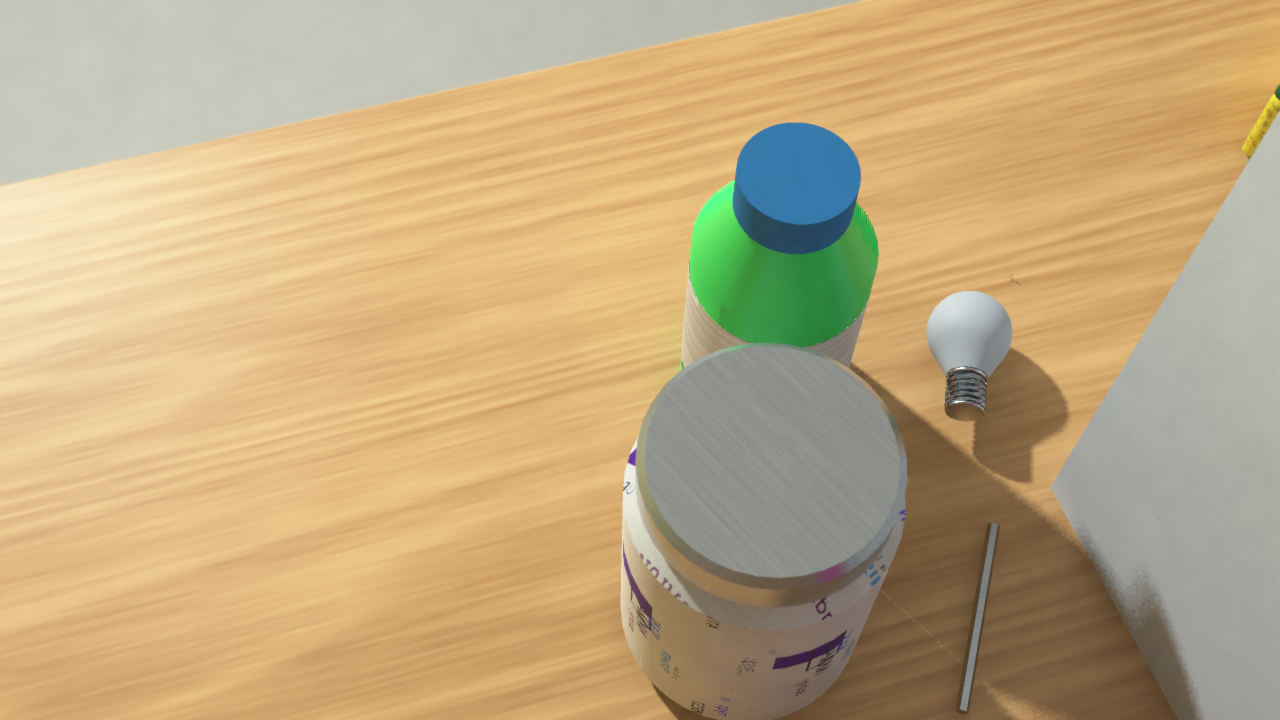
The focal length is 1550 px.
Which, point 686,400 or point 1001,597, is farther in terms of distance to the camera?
point 1001,597

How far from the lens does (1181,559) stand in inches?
15.30

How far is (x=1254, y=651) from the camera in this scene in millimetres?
368

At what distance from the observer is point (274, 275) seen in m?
0.481

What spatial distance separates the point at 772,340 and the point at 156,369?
191 millimetres

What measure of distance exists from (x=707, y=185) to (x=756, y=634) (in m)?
0.193

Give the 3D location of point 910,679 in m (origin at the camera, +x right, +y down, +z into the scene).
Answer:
(0.074, 0.087, 0.423)

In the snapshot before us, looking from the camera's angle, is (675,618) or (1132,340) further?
(1132,340)

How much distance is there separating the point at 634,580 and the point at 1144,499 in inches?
5.28

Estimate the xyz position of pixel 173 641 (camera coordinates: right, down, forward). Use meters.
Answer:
(-0.127, 0.077, 0.424)

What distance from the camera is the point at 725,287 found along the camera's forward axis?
390 mm

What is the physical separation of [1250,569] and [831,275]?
0.391ft

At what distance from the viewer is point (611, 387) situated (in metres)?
0.464

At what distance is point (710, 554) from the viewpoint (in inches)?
13.06

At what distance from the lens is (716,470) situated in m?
0.341

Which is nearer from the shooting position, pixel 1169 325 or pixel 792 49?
pixel 1169 325

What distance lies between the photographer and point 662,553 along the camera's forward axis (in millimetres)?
344
